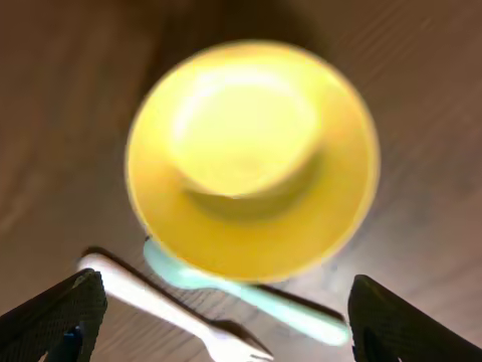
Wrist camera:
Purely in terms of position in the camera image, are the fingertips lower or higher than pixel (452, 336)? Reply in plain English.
The fingertips are higher in the camera image.
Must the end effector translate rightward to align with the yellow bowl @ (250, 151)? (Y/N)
Y.
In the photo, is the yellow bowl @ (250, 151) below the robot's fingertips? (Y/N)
N.
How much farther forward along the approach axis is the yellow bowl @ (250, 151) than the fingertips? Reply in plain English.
Only counting the approach direction, the yellow bowl @ (250, 151) is forward of the fingertip plane by 11.0 cm.
